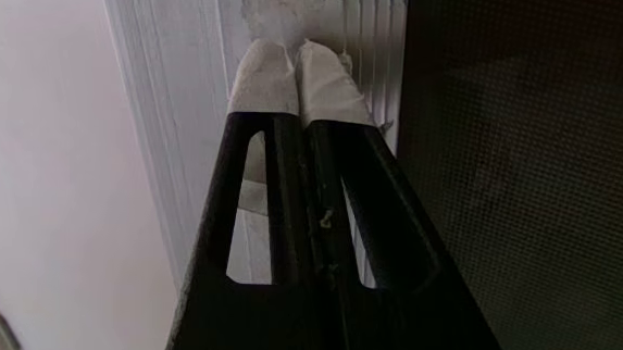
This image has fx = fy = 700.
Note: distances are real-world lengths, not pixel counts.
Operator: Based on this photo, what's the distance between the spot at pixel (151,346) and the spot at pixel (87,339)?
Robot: ~15.6cm
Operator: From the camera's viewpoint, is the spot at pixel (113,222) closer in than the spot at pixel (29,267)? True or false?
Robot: True
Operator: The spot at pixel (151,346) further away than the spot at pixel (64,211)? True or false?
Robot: True
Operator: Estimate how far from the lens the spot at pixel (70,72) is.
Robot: ~54.7cm
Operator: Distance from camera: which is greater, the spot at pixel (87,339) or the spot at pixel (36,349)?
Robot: The spot at pixel (36,349)
